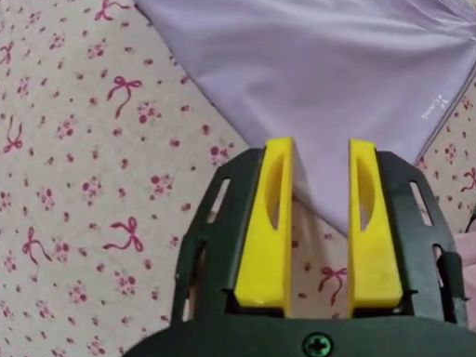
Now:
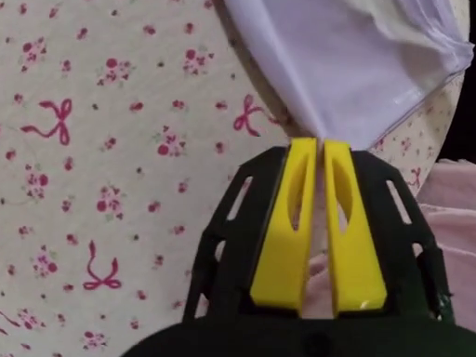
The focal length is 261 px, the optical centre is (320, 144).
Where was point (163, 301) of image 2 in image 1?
hidden
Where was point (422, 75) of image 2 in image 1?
[445, 76]
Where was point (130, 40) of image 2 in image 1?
[163, 156]
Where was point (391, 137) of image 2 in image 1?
[432, 150]
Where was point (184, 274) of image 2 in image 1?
hidden
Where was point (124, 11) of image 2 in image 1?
[149, 135]
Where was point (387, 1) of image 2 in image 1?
[380, 19]
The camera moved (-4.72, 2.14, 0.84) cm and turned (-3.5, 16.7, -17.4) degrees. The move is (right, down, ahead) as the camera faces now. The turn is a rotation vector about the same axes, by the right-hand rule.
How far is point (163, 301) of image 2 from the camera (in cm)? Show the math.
Same point in image 1: hidden, so can't triangulate
Estimated depth ≈ 13.9 cm
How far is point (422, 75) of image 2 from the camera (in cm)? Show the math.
Same point in image 1: (445, 76)
Lens distortion: too large to triangulate
Estimated depth ≈ 31.7 cm
